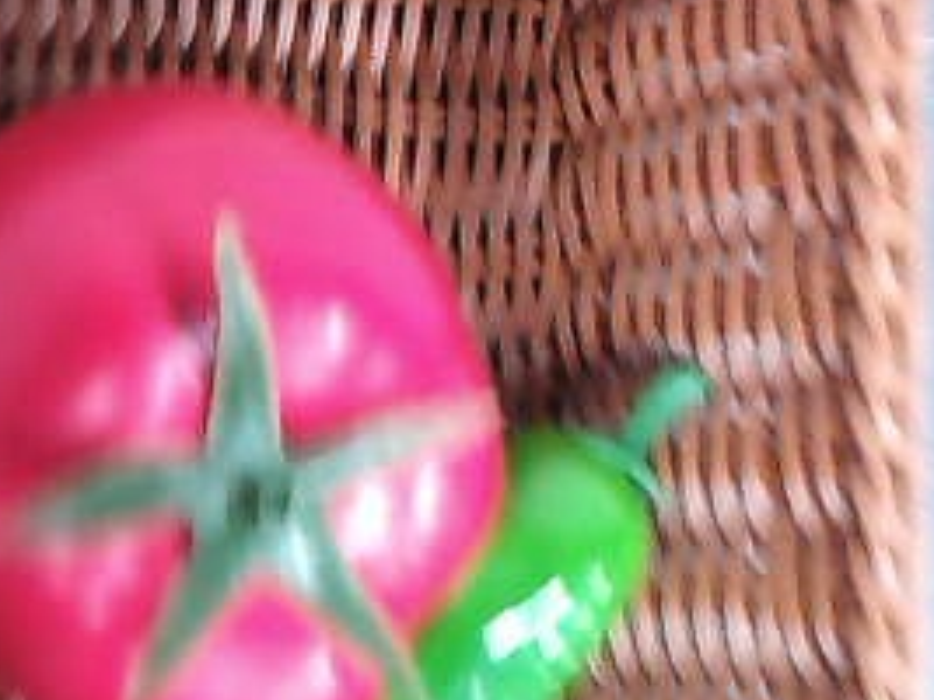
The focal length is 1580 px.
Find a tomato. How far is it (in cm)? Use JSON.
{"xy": [183, 463], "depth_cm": 17.2}
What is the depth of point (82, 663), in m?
0.179
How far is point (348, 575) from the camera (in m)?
0.183
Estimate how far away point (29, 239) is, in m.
0.172
